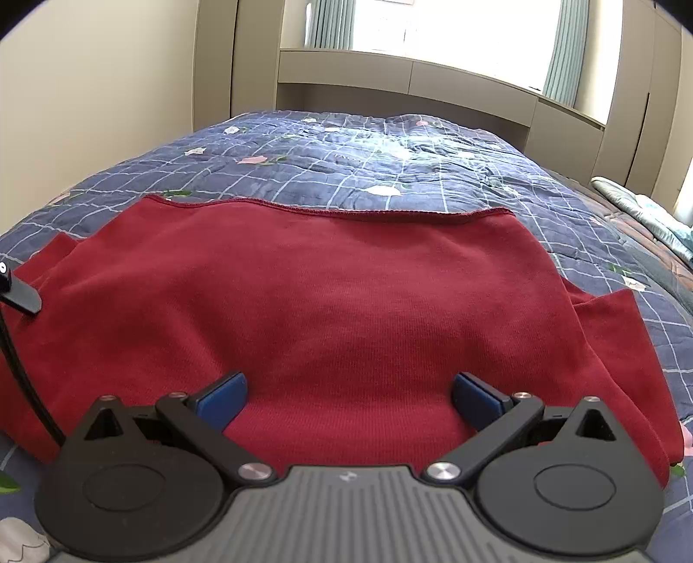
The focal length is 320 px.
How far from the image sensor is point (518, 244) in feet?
0.729

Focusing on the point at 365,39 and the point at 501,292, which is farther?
the point at 365,39

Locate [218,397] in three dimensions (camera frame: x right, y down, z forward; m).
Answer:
(-0.048, 0.034, 0.105)

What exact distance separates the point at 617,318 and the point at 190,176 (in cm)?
51.0

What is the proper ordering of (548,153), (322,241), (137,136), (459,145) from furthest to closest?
(548,153)
(137,136)
(459,145)
(322,241)

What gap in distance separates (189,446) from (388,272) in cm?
17.7

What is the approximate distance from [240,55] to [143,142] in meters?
0.692

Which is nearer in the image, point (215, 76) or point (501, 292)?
point (501, 292)

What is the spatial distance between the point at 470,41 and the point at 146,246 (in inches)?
90.20

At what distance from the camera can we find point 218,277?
0.590 ft

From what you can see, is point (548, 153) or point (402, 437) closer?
point (402, 437)

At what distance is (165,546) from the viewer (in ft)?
0.106

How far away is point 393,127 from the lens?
0.919 meters

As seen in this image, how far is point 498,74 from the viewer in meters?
1.572

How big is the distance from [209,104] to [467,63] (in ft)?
5.391

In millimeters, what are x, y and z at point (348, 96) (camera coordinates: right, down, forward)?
(-17, -1234, 1641)

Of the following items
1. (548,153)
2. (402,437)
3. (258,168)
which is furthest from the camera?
(548,153)

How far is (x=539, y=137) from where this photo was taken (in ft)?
4.283

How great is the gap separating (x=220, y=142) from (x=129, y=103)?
104.4cm

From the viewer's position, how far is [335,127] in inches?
32.93

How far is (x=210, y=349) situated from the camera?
153 mm

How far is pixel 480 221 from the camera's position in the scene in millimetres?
260

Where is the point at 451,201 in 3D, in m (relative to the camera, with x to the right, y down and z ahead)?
(0.124, -0.125, 0.371)
